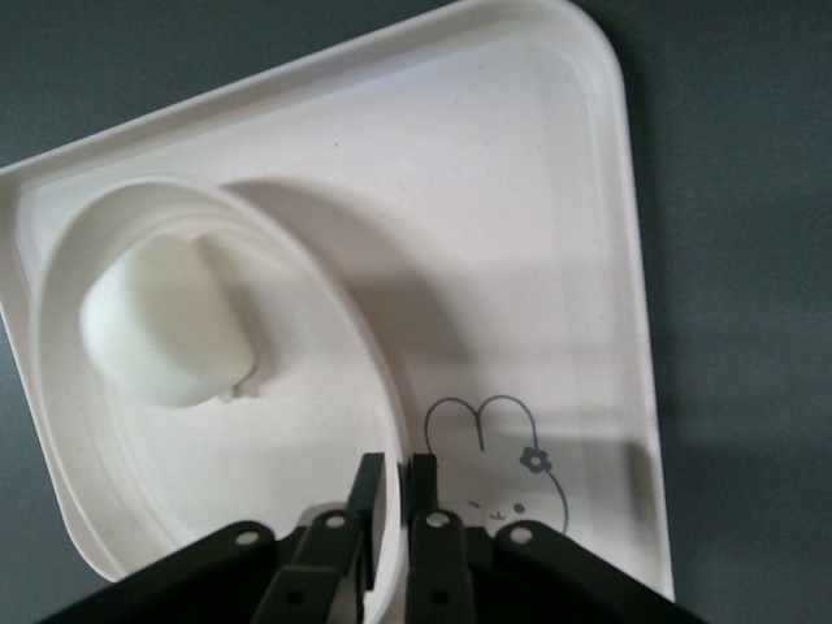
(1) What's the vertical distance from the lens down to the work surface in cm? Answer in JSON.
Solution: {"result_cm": 16.7}
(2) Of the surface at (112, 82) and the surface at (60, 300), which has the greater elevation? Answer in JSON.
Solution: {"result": "surface at (60, 300)"}
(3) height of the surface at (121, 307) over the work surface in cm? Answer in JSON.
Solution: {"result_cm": 4.9}
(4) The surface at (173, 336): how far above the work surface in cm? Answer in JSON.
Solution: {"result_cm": 4.2}
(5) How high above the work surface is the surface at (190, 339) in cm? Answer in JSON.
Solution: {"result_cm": 3.8}
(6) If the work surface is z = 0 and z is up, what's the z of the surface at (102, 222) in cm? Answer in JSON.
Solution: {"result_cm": 2.7}
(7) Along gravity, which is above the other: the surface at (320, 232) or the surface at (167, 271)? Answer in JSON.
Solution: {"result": "surface at (167, 271)"}
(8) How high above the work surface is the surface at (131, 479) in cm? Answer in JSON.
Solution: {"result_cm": 2.0}
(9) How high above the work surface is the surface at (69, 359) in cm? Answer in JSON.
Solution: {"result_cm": 2.6}
